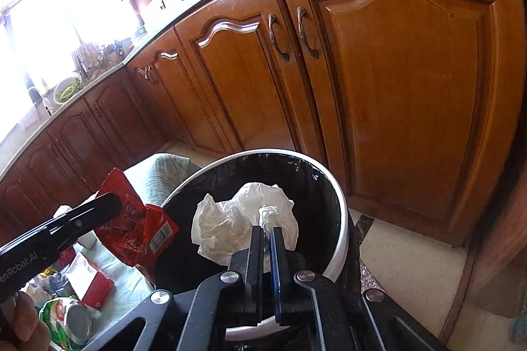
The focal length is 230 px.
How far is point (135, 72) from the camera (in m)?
1.143
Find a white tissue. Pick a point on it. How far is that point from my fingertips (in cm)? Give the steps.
Where the fingertips would meet: at (264, 235), depth ~ 12.9 cm
White tissue: at (222, 226), depth ~ 13.5 cm
Forward = object depth - fingertip depth = 13.5 - 12.9 = 0.6 cm
Right of the fingertips ~ -2.6 cm
Down from the fingertips ~ -0.4 cm
Total distance = sqrt(forward**2 + right**2 + down**2) = sqrt(0.6**2 + (-2.6)**2 + (-0.4)**2) = 2.7 cm
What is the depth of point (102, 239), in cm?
13.2
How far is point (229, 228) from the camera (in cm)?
13.4
